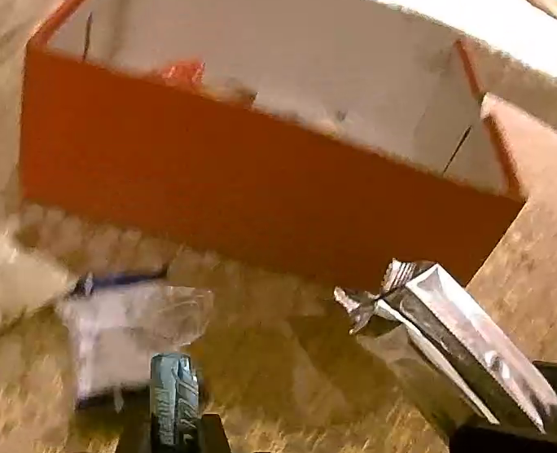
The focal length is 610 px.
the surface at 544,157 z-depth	617 millimetres
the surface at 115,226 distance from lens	359 millimetres
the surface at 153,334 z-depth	294 millimetres
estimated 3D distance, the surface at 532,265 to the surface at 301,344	236 millimetres
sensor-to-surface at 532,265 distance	468 millimetres
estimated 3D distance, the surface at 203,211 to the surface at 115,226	58 millimetres
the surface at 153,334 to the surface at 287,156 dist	112 millimetres
